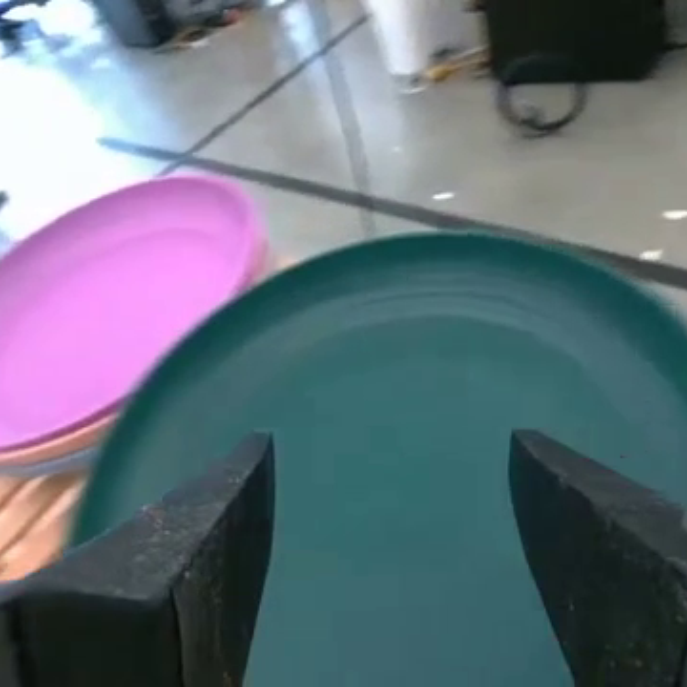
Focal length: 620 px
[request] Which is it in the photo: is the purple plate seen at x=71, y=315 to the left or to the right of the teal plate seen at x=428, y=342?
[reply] left
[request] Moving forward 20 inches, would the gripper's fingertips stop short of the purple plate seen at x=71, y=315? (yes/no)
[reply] No.
